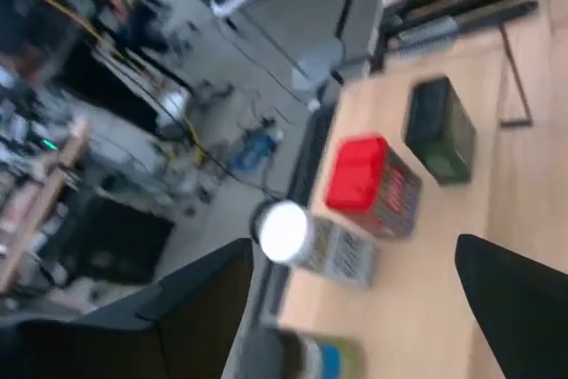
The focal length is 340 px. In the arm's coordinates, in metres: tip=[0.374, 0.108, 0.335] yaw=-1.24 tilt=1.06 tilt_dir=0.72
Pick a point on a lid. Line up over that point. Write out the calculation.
Lid: at (287, 226)
Where the gripper would land: (528, 364)
Gap right in the picture ≈ -0.107 m
Gap up in the picture ≈ 0.078 m
Picture right, in the arm's axes = (cos(yaw), sin(yaw)) = (cos(-1.24), sin(-1.24)) = (0.325, -0.946)
Picture up, in the arm's axes = (-sin(yaw), cos(yaw)) = (0.946, 0.325)
Move = gap right × picture right + gap up × picture up = -0.107 × (0.325, -0.946) + 0.078 × (0.946, 0.325) = (0.039, 0.127) m
Goal = tip + move = (0.374, 0.108) + (0.039, 0.127) = (0.413, 0.235) m
Distance to move = √(0.039² + 0.127²) = 0.133 m
Already lined up (within 0.02 m)? 0.133 ≥ 0.02, so no
